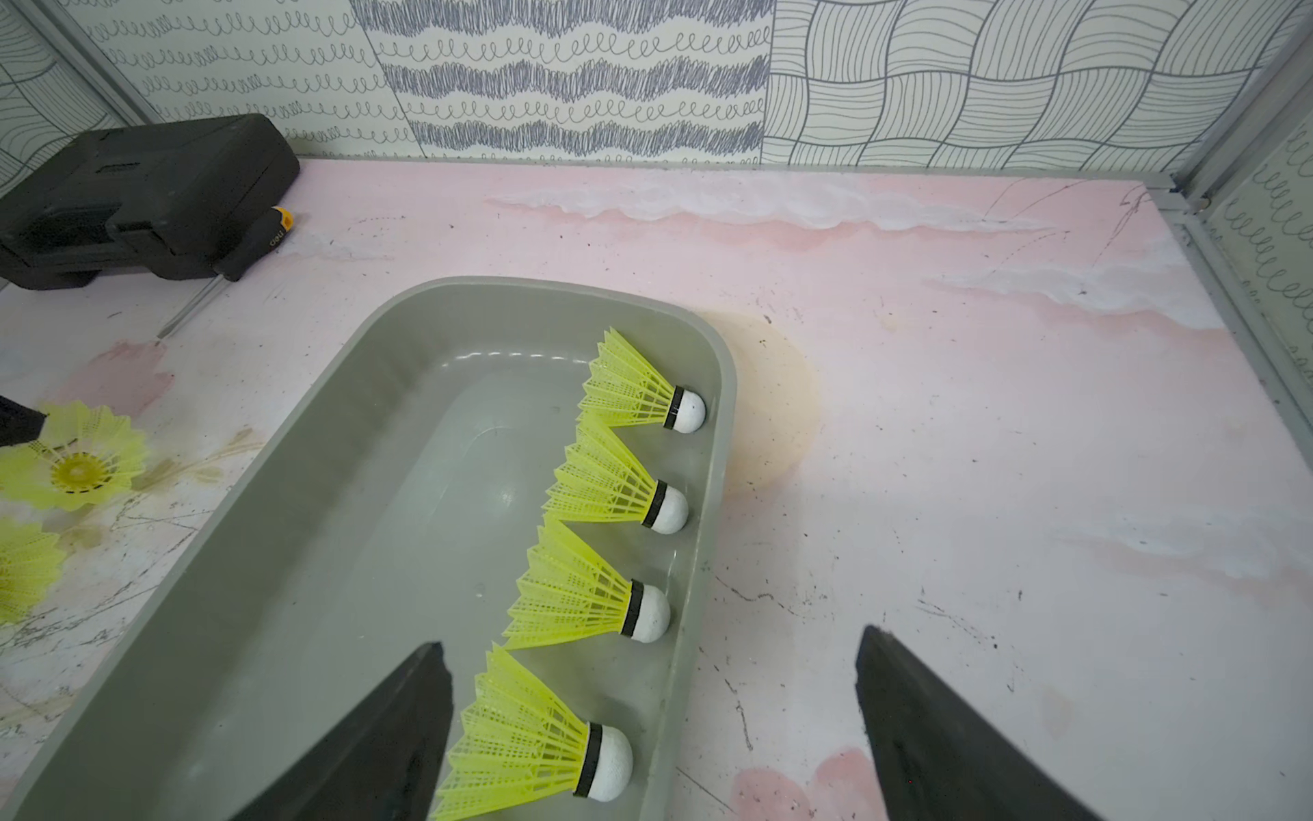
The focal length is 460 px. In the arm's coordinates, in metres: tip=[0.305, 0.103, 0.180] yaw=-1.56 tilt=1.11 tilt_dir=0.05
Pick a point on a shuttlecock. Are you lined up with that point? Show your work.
Shuttlecock: pixel (526, 754)
Where the gripper would land if lowered vertically: (674, 714)
Offset right in the image ≈ -0.061 m
Offset up in the image ≈ -0.012 m
Image right, in the arm's axes = (cos(yaw), sin(yaw)) = (cos(-1.56), sin(-1.56)) = (0.011, -1.000)
Image up, in the arm's axes = (-sin(yaw), cos(yaw)) = (1.000, 0.011)
Move = offset right * image right + offset up * image up = -0.061 * (0.011, -1.000) + (-0.012) * (1.000, 0.011) = (-0.013, 0.061) m
Target = tip + move = (0.305, 0.103) + (-0.013, 0.061) = (0.292, 0.164) m
Distance to move = sqrt((-0.013)^2 + 0.061^2) = 0.062 m
Lined up (within 0.02 m)? 0.062 >= 0.02, so no
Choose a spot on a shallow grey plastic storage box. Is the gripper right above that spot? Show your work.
Shallow grey plastic storage box: pixel (357, 554)
Where the gripper would land if lowered vertically: (674, 714)
Offset right in the image ≈ -0.198 m
Offset up in the image ≈ 0.083 m
Image right, in the arm's axes = (cos(yaw), sin(yaw)) = (cos(-1.56), sin(-1.56)) = (0.011, -1.000)
Image up, in the arm's axes = (-sin(yaw), cos(yaw)) = (1.000, 0.011)
Move = offset right * image right + offset up * image up = -0.198 * (0.011, -1.000) + 0.083 * (1.000, 0.011) = (0.081, 0.199) m
Target = tip + move = (0.305, 0.103) + (0.081, 0.199) = (0.386, 0.302) m
Distance to move = sqrt(0.081^2 + 0.199^2) = 0.215 m
Lined up (within 0.02 m)? 0.215 >= 0.02, so no
